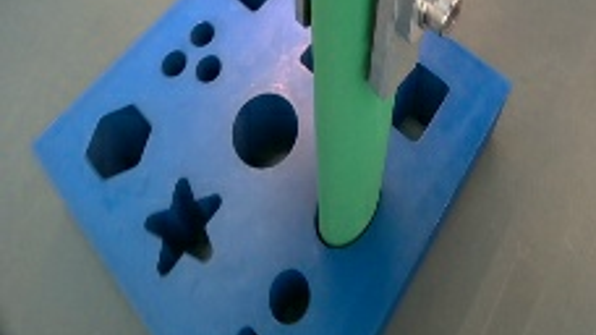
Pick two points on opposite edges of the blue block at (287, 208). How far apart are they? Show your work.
Physical size ≈ 23.2 cm
Edge pixels: (100, 79), (404, 288)
Apparent size = √((404 − 100)² + (288 − 79)²) = 369 px
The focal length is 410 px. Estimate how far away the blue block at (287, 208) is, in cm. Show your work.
Depth = focal length × physical size / apparent size = 410 × 23.2 / 369 = 25.8 cm
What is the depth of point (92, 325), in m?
0.268
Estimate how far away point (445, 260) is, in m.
0.275
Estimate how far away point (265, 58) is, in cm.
28.9
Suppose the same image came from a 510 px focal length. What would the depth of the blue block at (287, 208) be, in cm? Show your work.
Depth = focal length × physical size / apparent size = 510 × 23.2 / 369 = 32.1 cm
